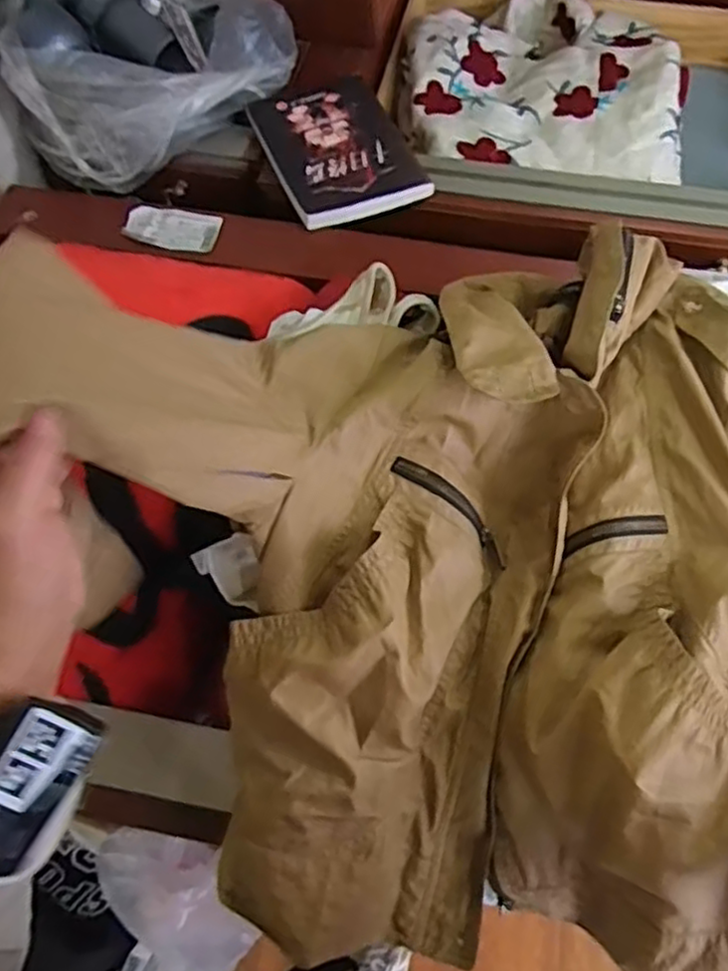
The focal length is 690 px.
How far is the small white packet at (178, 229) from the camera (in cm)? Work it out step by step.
Edges: (126, 221), (218, 238)
Physical size ≈ 9.6 cm
Size in pixels = √((218 - 126)² + (238 - 221)²) = 94 px
Depth = focal length · physical size / size in pixels = 690 · 9.6 / 94 = 70.5 cm
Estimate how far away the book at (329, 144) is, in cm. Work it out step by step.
Edges: (290, 90), (356, 223)
Physical size ≈ 16.2 cm
Size in pixels = √((356 - 290)² + (223 - 90)²) = 148 px
Depth = focal length · physical size / size in pixels = 690 · 16.2 / 148 = 75.5 cm
